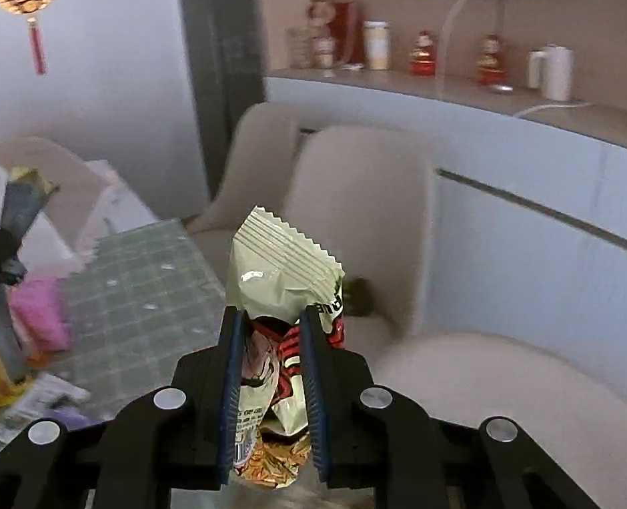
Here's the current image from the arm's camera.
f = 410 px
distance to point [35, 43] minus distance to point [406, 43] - 0.29 m
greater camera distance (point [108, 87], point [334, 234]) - point [108, 87]
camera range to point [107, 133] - 2.01 m
